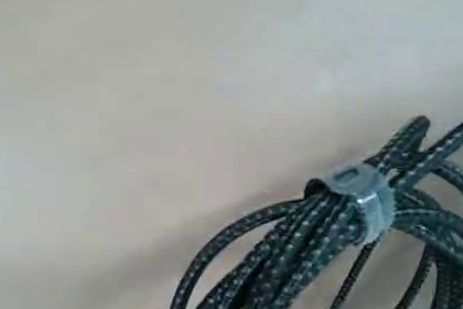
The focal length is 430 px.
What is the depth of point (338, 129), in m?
0.274
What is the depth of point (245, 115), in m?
0.273
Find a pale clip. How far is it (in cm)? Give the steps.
Pixel: (378, 203)
Endpoints: (347, 168), (384, 230)
Apparent span = sqrt((384 - 347)^2 + (230 - 168)^2) = 72 px
Physical span ≈ 2.0 cm
Depth = focal length * physical span / apparent span = 430 * 2.0 / 72 = 11.9 cm
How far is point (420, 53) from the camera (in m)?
0.268
